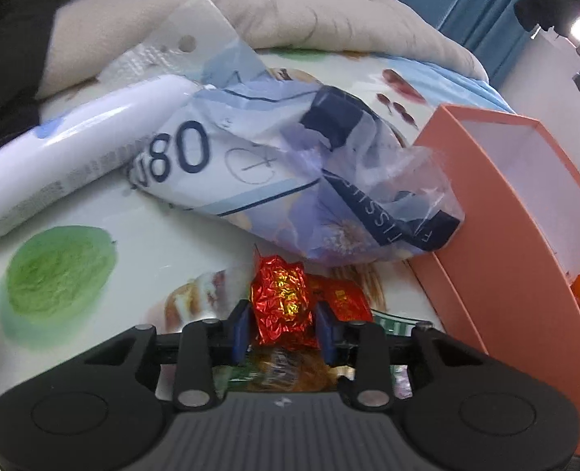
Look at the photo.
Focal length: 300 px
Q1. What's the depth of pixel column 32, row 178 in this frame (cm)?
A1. Roughly 14.4cm.

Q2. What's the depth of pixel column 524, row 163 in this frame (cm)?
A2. Roughly 36.1cm.

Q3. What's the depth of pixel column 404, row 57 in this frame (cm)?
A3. Roughly 50.7cm.

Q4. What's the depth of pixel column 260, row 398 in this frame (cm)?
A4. Roughly 6.0cm.

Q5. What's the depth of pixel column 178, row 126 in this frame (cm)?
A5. Roughly 17.7cm.

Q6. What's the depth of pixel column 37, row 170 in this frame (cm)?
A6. Roughly 14.5cm.

